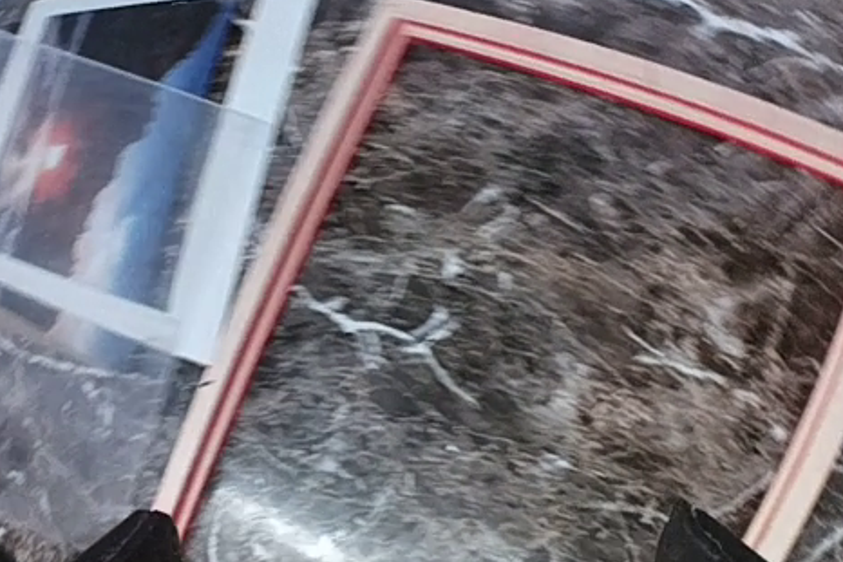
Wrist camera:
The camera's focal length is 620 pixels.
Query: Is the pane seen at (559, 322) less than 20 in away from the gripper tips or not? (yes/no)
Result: Yes
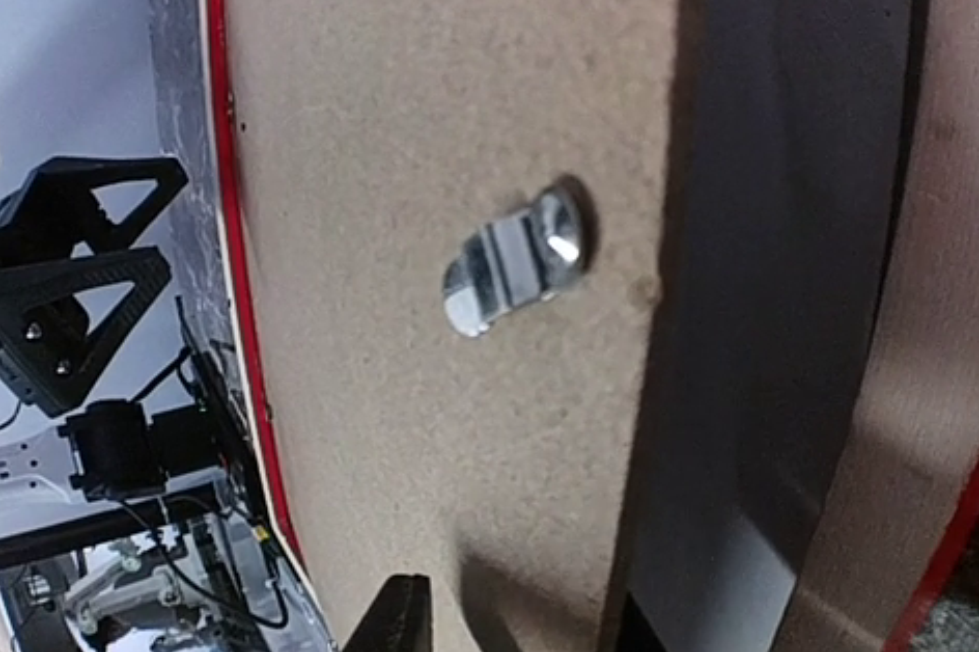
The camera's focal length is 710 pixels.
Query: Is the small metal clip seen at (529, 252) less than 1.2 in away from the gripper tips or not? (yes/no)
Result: No
